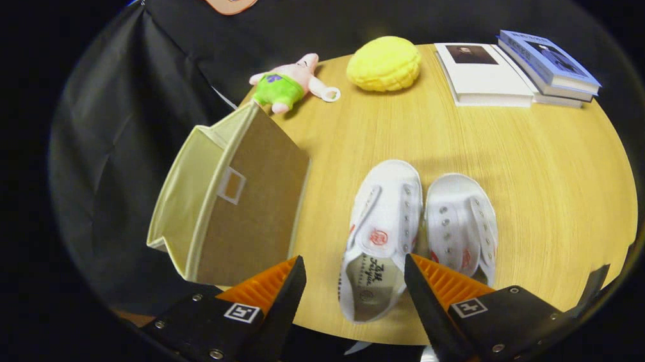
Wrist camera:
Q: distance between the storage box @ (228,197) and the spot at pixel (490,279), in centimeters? 28.3 cm
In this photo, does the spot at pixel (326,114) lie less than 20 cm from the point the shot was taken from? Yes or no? No
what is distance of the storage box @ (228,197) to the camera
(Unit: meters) 0.220 m
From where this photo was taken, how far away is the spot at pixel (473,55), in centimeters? 31.1 cm
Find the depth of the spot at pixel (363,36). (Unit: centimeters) 55.9 cm
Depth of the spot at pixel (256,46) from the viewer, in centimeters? 67.9 cm
